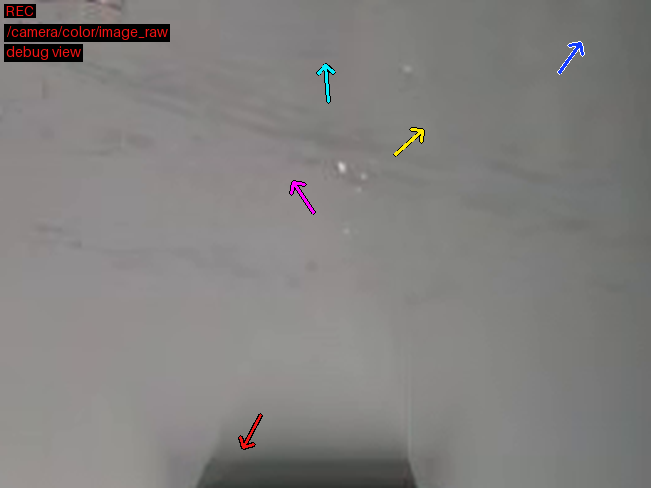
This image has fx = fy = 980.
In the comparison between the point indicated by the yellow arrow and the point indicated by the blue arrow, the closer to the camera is the point indicated by the yellow arrow.
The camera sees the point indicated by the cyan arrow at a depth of 919 millimeters.
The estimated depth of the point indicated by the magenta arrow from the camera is 883 millimeters.
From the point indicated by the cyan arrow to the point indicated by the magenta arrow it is 120 millimeters.
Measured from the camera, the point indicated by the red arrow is 832 millimeters away.
